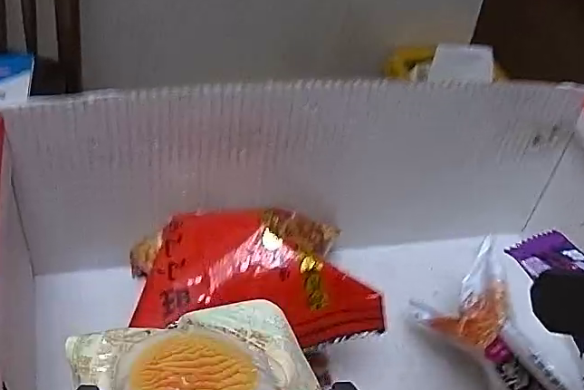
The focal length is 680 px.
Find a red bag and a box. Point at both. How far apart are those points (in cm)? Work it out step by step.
Red bag: at (230, 257), depth ≈ 25.7 cm
Box: at (411, 167), depth ≈ 30.7 cm
Gap in the image plane ≈ 9.5 cm
Depth gap = 30.7 - 25.7 = 5.0 cm
Total distance = sqrt(gap in the image plane^2 + depth gap^2) = sqrt(9.5^2 + 5.0^2) = 10.7 cm
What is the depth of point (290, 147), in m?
0.29
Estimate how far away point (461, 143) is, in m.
0.30
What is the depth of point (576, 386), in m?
0.23
